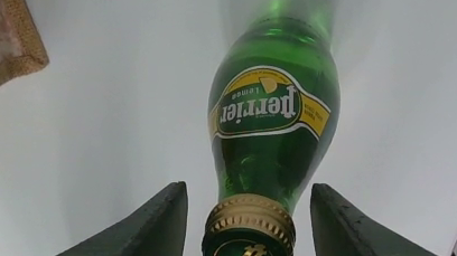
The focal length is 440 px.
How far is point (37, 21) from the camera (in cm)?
29.9
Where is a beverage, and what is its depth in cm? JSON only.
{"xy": [269, 119], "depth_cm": 17.1}
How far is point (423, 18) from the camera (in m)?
0.267
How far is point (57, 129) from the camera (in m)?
0.339
